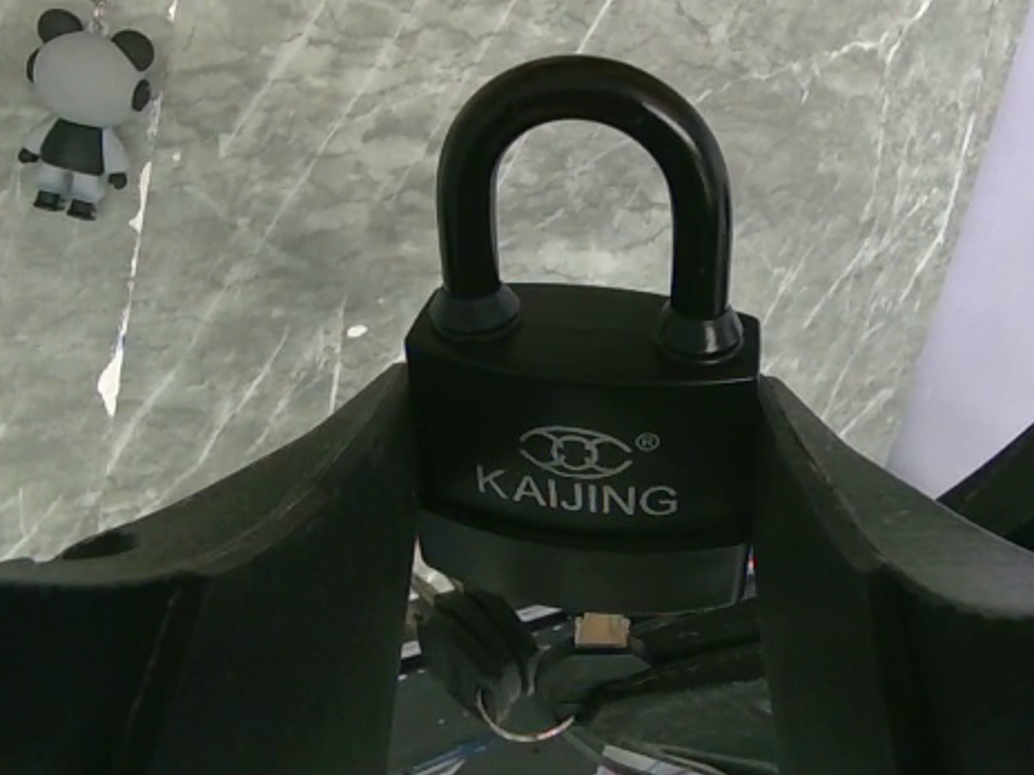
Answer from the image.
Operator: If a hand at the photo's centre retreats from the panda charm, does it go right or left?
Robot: Right
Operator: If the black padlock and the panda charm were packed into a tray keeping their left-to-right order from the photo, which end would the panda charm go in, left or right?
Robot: Left
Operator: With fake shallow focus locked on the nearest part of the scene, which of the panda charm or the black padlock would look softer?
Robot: The panda charm
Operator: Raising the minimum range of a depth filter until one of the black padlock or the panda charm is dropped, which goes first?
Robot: The black padlock
